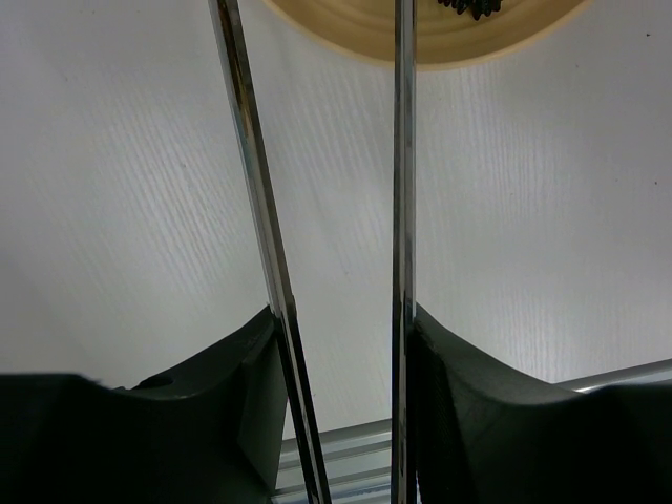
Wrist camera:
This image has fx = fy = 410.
What is the distance between the camera and the spot at pixel (477, 200)? I need it in millimetres. Just the number.
230
How far from the camera would you say the spot at pixel (364, 88) is? I need it in millimetres. Just the number.
202
What's the distance to the spot at pixel (140, 109) from the camera position? I need it in millimetres. Just the number.
204
How far is the spot at pixel (537, 237) from where the picture was taken? I need it in millimetres. Just the number.
241
What is the distance between the camera and the spot at pixel (203, 368)? I need it in millimetres. Just the number.
84
